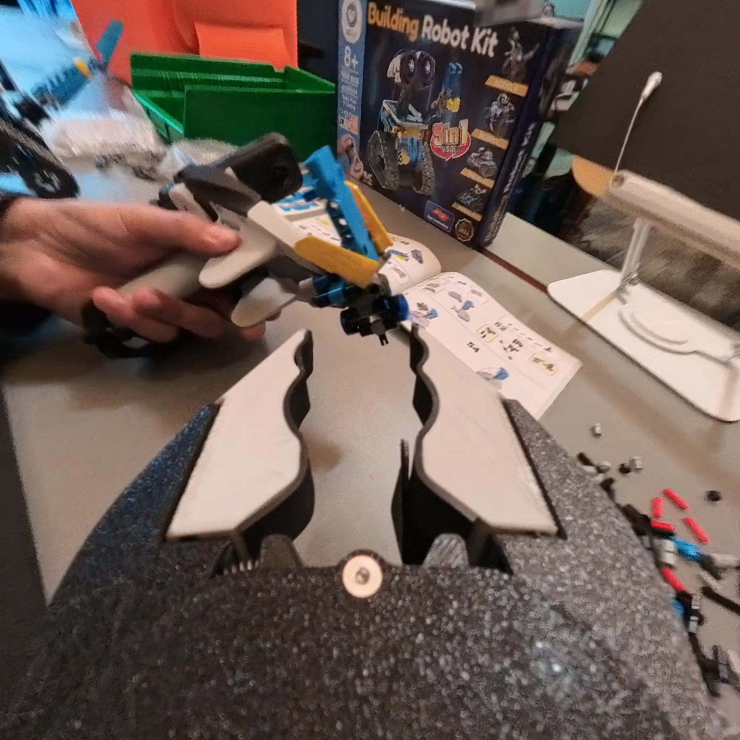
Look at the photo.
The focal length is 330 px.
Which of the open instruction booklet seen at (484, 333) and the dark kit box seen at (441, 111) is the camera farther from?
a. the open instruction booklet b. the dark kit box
b
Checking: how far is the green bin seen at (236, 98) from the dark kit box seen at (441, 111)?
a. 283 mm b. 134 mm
a
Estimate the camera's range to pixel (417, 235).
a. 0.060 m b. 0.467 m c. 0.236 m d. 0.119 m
b
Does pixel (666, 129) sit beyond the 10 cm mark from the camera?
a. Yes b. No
a
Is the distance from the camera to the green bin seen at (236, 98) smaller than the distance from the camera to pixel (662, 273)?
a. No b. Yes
b
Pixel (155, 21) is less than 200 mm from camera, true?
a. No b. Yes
a
